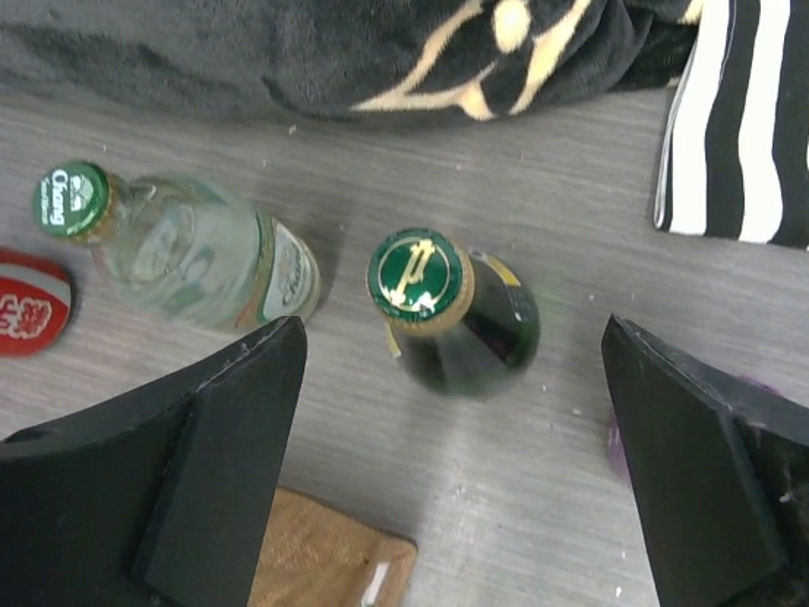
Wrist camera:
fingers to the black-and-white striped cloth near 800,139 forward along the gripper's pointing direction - 0.179 metres
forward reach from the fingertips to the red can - 0.117 metres
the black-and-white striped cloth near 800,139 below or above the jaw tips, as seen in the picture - Above
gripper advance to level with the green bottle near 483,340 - 0.024 metres
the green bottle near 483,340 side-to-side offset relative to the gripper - Right by 0.010 metres
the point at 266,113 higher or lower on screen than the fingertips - Higher
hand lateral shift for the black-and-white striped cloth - Right by 0.196 metres
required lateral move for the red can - Left
